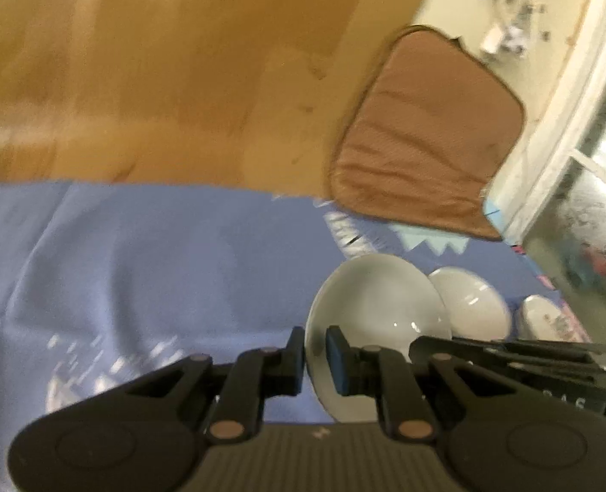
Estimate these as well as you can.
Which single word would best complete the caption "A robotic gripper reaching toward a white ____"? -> Bowl
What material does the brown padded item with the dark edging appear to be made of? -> Quilted fabric
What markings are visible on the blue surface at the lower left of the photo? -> The blue surface bears blurred white markings at the lower left.
Of the two, point (133, 168) and the white bowl seen at (377, 308), which one is farther back? Answer in JSON. -> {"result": "point (133, 168)"}
What's the depth of the blue cloth seen at (142, 266) in this frame, in centimeters? Answer in JSON. -> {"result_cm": 24.2}
